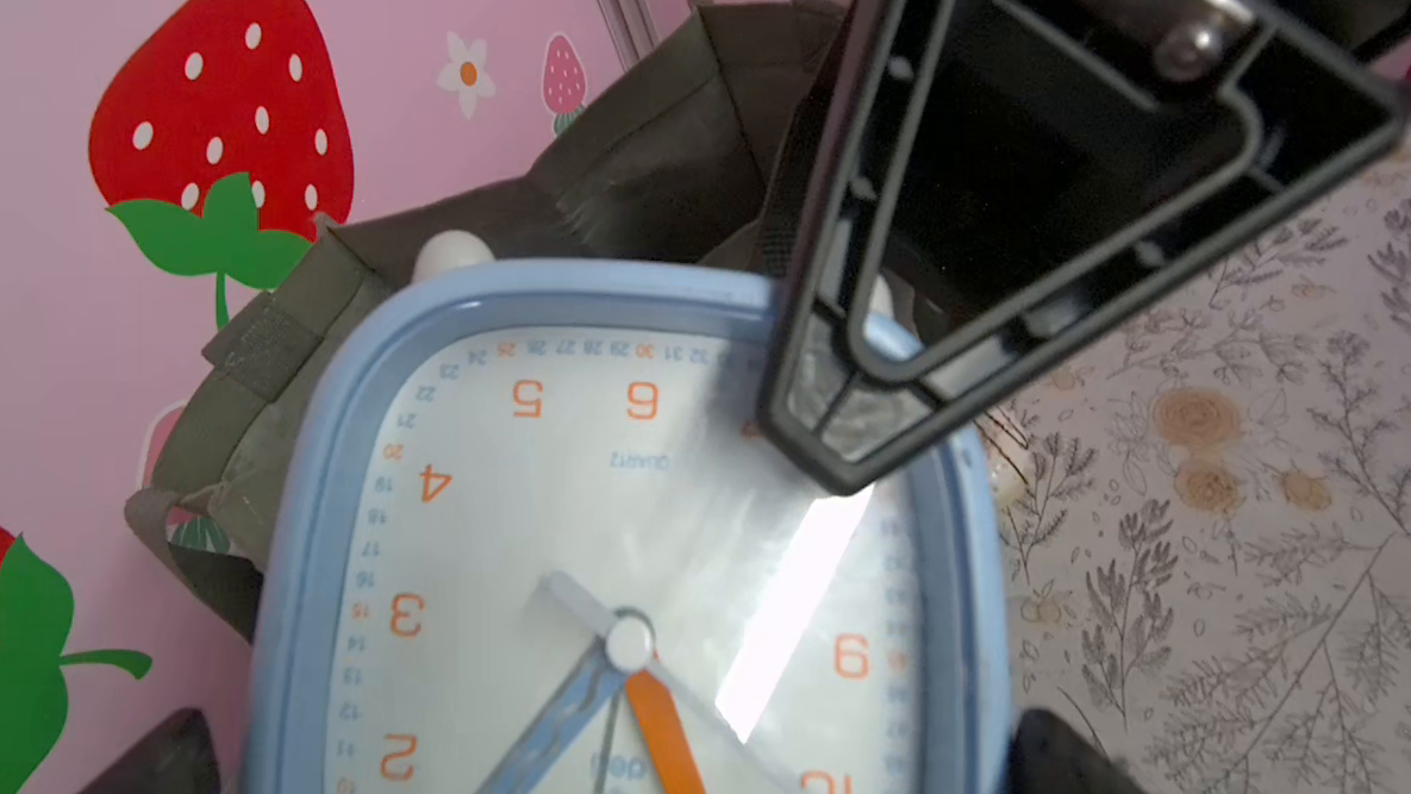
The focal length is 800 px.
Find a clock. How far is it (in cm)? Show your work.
Pixel: (622, 593)
Opposite edges: (260, 601), (1005, 601)
Apparent size = 1005 − 260 = 745 px
Physical size ≈ 9.4 cm
Depth = focal length × physical size / apparent size = 800 × 9.4 / 745 = 10.1 cm
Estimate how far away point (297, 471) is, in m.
0.11
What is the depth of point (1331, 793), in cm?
31.6
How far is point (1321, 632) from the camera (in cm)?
35.1
